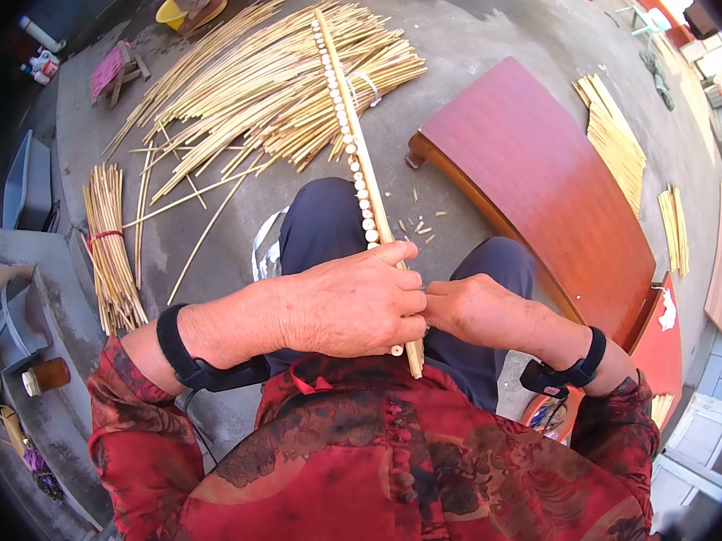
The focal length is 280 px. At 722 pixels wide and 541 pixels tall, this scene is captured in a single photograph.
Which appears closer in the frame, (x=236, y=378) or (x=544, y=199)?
(x=236, y=378)

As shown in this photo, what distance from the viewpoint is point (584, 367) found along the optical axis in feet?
0.67

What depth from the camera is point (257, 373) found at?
231 mm

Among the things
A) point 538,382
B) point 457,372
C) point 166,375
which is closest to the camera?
point 166,375

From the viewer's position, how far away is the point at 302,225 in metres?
0.33

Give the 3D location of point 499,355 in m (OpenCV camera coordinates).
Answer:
(0.211, 0.131, 0.373)

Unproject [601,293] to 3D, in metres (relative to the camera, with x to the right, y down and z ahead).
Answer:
(0.667, 0.065, 0.555)

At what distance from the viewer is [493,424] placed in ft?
0.69

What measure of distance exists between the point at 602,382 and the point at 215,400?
94.4cm

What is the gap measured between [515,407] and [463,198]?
0.70 meters

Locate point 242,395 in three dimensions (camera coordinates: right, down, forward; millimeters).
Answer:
(-366, 385, 741)

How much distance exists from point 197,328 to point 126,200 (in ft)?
3.04

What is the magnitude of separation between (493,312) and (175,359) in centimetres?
27.5

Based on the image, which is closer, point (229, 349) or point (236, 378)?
point (229, 349)

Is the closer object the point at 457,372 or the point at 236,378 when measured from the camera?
the point at 236,378

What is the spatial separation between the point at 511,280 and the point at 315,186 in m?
0.31

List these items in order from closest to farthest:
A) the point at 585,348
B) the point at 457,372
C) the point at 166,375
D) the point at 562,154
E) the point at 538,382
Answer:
the point at 166,375 < the point at 585,348 < the point at 538,382 < the point at 457,372 < the point at 562,154

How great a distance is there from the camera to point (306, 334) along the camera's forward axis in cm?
19.5

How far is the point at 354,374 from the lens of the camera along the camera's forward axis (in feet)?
1.03

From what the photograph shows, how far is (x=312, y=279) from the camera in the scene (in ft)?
0.67

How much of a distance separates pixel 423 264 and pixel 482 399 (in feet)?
1.39

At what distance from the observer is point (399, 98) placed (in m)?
0.72

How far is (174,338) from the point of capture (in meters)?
0.17
